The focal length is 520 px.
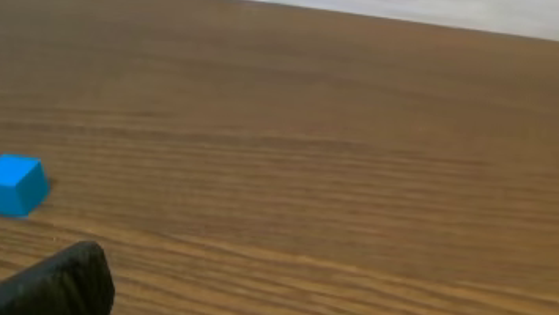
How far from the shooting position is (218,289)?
0.304 metres

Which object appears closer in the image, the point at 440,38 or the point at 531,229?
the point at 531,229

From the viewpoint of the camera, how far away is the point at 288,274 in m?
0.311

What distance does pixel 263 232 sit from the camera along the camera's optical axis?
1.116 feet

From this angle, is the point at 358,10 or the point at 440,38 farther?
the point at 358,10

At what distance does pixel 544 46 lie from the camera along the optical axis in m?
0.554

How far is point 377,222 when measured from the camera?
34.3cm

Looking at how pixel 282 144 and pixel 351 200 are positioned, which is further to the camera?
pixel 282 144

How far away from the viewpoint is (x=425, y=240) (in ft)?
1.080

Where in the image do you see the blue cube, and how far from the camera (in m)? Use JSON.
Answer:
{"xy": [11, 185], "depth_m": 0.341}

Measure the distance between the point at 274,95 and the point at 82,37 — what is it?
0.225 m

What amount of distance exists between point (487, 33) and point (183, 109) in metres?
0.366

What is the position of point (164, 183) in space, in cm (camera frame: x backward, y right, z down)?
(-37.9, -7.9, 1.7)

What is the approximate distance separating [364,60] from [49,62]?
30.1 cm

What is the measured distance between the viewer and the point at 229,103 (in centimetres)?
45.9

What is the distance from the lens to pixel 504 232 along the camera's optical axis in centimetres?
33.3

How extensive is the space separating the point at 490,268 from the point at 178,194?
21.0 cm

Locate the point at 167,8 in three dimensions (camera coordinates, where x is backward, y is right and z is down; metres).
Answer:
(-0.616, -0.129, -0.175)
